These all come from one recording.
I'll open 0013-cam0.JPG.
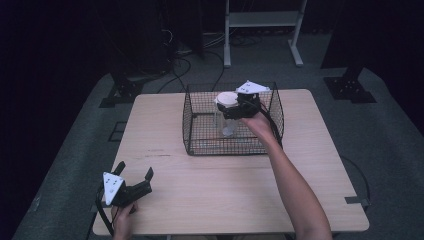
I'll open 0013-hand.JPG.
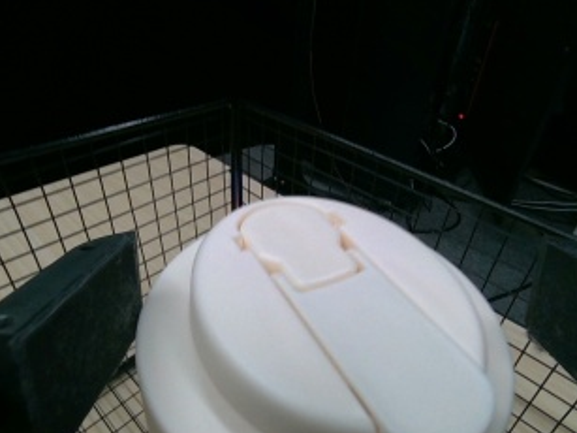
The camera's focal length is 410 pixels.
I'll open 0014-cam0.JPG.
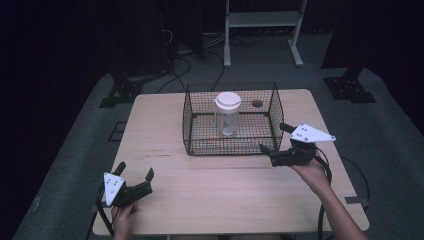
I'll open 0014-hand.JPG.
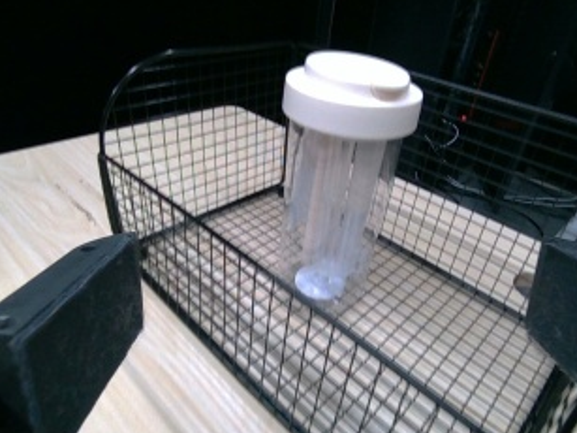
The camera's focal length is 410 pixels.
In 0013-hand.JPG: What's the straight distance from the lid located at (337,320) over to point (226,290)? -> About 2.4 centimeters apart.
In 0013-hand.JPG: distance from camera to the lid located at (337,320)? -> Maybe 7.8 centimeters.
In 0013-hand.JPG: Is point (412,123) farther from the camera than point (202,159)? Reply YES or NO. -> YES
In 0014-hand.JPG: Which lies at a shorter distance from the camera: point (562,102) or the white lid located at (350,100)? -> The white lid located at (350,100), by the look of it.
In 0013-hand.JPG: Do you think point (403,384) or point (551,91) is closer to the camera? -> Looks like point (403,384).
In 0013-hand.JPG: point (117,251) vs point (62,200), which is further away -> Point (62,200) is farther.
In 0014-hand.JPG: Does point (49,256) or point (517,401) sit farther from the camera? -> Point (49,256), I'd say.
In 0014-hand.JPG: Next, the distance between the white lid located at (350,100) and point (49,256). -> roughly 29.4 centimeters
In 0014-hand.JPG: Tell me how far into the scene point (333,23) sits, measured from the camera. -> Looks like 156.3 centimeters.
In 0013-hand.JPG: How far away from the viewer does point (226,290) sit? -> 8.6 centimeters from the camera.
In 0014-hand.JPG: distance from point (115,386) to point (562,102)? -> roughly 170.8 centimeters
